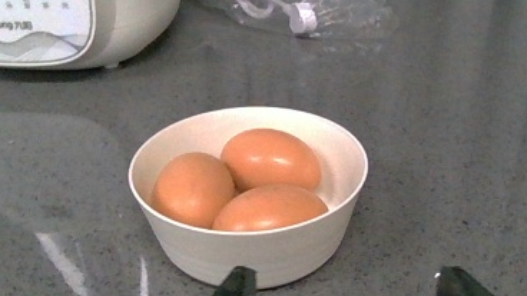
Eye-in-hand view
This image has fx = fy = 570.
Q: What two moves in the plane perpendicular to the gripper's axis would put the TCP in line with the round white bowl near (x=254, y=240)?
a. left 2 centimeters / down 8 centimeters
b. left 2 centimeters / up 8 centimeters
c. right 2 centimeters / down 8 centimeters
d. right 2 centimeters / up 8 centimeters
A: a.
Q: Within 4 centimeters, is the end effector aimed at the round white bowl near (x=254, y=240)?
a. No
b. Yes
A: a.
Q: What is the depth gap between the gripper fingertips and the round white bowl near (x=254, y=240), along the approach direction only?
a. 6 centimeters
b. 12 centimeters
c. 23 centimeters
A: b.
